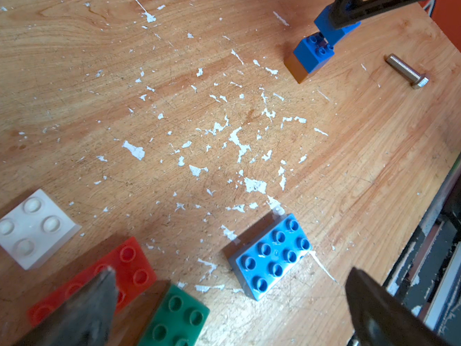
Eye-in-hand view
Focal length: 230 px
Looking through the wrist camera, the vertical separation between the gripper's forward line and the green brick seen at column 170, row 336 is 3.0 inches down.
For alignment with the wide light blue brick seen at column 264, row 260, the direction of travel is right.
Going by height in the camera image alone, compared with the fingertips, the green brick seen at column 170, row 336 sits lower.
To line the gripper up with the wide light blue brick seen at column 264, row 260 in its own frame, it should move 1.1 inches to the right and 2.6 inches down.
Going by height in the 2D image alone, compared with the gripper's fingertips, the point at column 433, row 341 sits lower.
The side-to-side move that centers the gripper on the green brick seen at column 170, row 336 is 1.4 inches to the left.
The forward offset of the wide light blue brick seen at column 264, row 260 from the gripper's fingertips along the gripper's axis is 2.5 inches.
